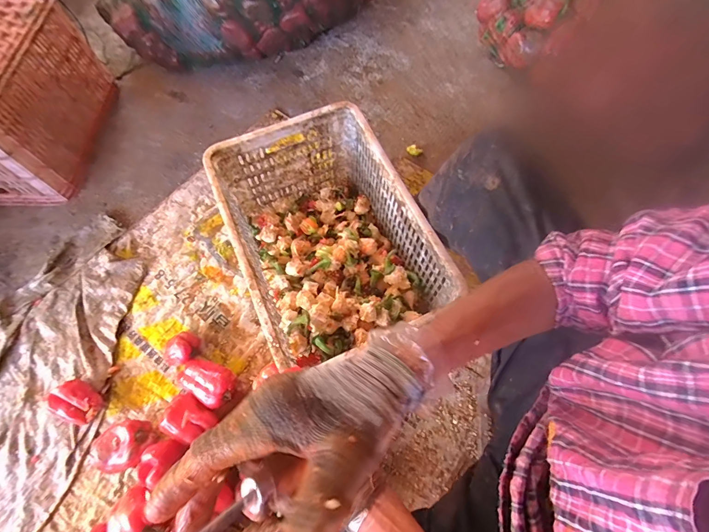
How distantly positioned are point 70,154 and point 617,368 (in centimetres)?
134.4

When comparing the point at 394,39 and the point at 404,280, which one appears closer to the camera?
the point at 404,280

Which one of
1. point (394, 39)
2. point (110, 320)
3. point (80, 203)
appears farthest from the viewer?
point (394, 39)

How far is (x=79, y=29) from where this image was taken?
1073 mm

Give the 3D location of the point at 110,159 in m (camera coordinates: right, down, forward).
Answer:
(-0.752, -0.329, 1.089)

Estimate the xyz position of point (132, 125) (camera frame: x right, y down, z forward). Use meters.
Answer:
(-0.723, -0.458, 1.149)

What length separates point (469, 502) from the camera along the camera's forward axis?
1.310 ft

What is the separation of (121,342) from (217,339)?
238 millimetres

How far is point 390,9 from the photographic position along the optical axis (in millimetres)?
1394

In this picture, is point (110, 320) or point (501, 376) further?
point (110, 320)

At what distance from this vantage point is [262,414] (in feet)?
0.618

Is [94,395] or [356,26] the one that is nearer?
[94,395]

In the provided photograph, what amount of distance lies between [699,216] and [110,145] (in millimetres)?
1372

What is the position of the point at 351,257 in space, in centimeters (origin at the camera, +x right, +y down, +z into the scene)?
(-0.7, -1.8, 78.0)

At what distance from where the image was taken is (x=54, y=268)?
3.084ft

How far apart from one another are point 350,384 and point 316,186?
84.1cm

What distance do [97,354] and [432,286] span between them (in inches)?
31.92

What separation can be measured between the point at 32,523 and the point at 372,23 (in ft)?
5.795

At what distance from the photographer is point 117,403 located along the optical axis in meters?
0.815

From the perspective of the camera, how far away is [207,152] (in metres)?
0.736

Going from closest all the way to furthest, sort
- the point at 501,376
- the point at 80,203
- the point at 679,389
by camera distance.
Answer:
the point at 679,389 < the point at 501,376 < the point at 80,203

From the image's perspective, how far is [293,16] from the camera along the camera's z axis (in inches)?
45.94

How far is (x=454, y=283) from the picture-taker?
2.101ft
